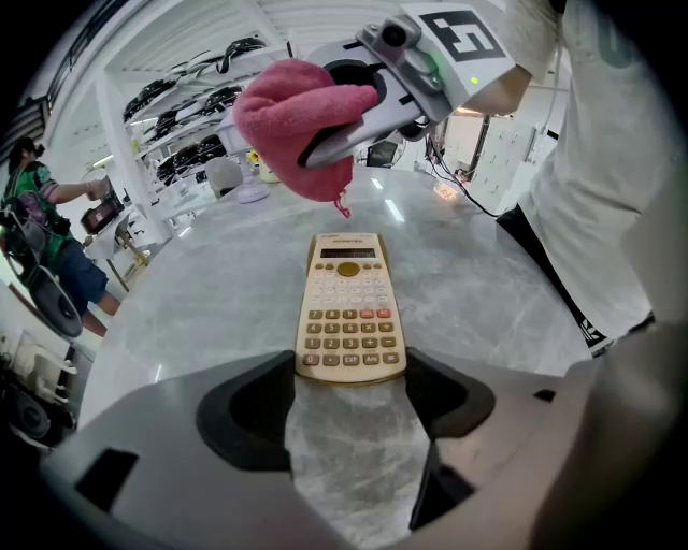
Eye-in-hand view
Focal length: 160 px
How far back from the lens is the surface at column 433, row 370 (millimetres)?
Approximately 62 millimetres.

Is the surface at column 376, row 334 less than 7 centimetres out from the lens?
Nope.

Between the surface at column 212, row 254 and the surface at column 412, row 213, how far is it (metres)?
Approximately 0.337 metres.

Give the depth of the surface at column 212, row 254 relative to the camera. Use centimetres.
Approximately 19.5 centimetres.

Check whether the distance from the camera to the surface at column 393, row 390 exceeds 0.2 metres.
Nope.

